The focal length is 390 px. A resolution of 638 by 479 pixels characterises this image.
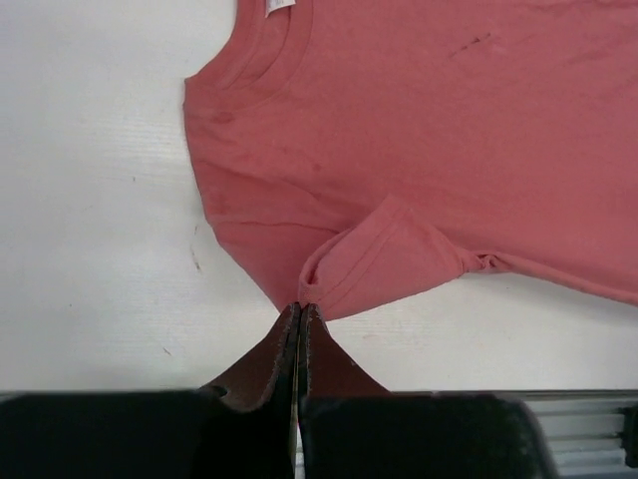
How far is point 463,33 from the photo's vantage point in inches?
14.92

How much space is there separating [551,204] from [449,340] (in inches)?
7.24

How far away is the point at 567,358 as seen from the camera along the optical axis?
1.438ft

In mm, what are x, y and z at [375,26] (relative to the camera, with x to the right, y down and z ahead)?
(46, -202, 360)

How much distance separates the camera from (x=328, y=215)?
1.176 ft

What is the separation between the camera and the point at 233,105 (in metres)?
0.333

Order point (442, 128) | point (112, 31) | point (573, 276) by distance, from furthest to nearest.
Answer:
point (573, 276) → point (442, 128) → point (112, 31)

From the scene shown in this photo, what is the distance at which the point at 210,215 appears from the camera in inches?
13.28

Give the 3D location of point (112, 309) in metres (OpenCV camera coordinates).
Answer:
(-0.183, 0.058, 0.331)

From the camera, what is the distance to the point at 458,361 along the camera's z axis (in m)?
0.408

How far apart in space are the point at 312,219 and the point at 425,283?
0.126 m

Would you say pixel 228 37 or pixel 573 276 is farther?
pixel 573 276

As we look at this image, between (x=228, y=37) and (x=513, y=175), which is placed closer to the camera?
(x=228, y=37)

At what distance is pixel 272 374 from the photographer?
81mm

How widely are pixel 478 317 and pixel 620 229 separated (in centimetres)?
20.1

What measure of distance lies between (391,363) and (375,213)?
0.505ft

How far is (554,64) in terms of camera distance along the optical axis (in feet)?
1.322
